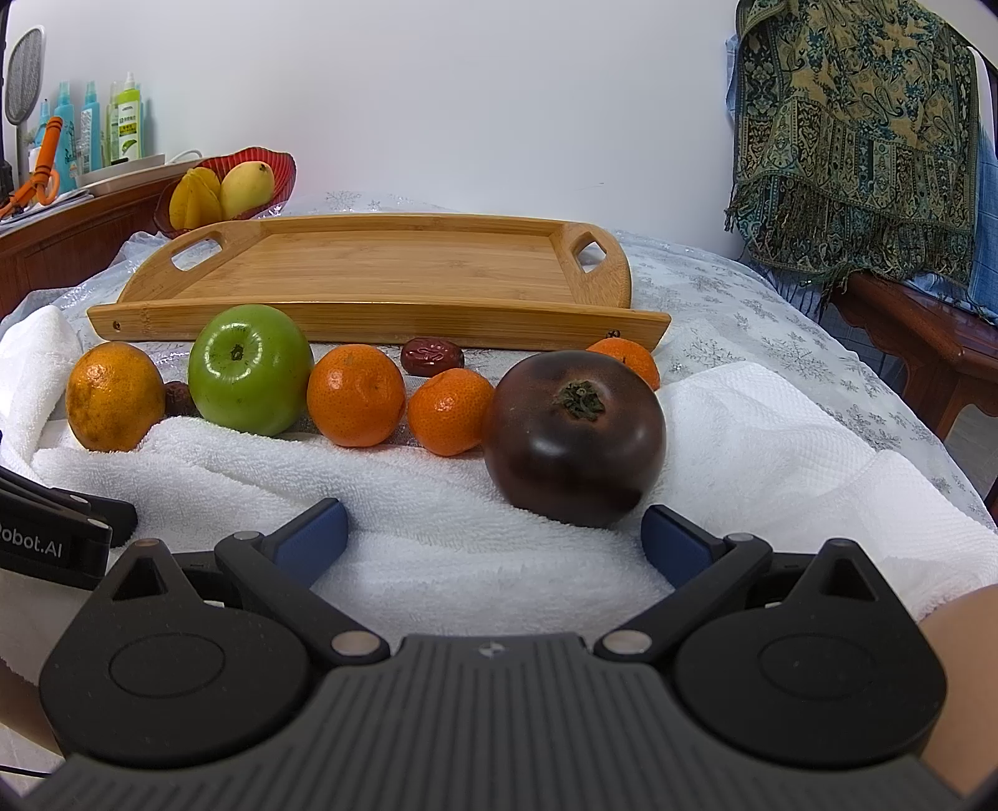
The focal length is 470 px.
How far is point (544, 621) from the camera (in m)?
0.113
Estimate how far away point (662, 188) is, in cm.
68.9
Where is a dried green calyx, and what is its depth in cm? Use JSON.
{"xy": [580, 400], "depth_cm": 14.5}
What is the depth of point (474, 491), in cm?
16.3
